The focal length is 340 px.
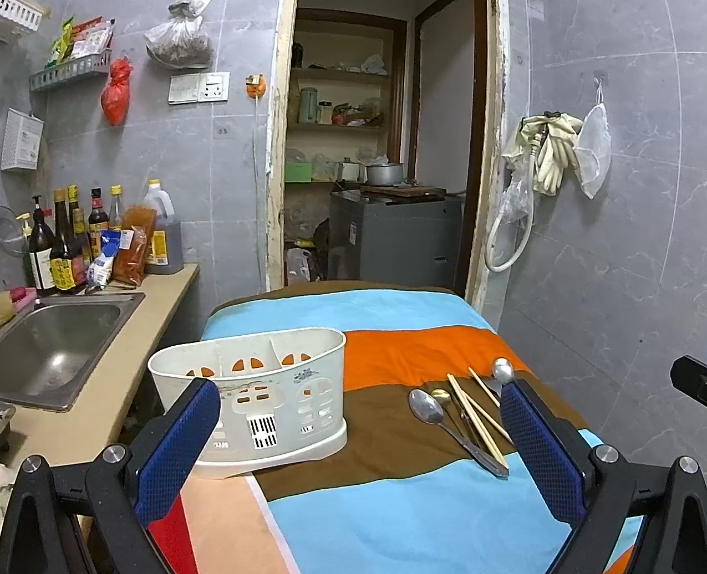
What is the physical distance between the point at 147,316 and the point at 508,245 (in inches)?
44.32

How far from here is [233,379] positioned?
0.849 ft

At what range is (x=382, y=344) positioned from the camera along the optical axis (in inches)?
21.94

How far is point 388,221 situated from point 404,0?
1.720m

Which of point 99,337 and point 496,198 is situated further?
point 496,198

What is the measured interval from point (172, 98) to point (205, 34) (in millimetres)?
201

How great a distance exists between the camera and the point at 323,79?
200.3cm

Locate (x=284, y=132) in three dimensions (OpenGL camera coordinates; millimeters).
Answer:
(-198, 442, -890)

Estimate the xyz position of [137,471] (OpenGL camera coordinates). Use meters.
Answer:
(-0.050, -0.043, -0.058)

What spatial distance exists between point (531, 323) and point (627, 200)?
565 mm

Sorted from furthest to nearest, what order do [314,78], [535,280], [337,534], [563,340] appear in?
1. [314,78]
2. [535,280]
3. [563,340]
4. [337,534]

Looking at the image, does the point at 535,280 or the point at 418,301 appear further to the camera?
the point at 535,280

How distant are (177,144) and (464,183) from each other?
1.251 metres

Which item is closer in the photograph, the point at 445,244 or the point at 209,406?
the point at 209,406

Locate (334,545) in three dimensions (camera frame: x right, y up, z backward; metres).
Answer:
(-0.017, -0.216, -0.224)

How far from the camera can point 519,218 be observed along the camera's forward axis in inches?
37.86

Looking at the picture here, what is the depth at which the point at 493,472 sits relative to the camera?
11.41 inches

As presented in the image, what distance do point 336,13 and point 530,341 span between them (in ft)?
7.356

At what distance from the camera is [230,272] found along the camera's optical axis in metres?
0.965

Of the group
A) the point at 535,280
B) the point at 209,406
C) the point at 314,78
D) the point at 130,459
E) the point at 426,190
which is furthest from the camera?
the point at 314,78

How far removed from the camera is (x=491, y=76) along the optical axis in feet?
3.143

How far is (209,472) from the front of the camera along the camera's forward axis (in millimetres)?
283

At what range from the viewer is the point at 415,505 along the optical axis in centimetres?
26.5
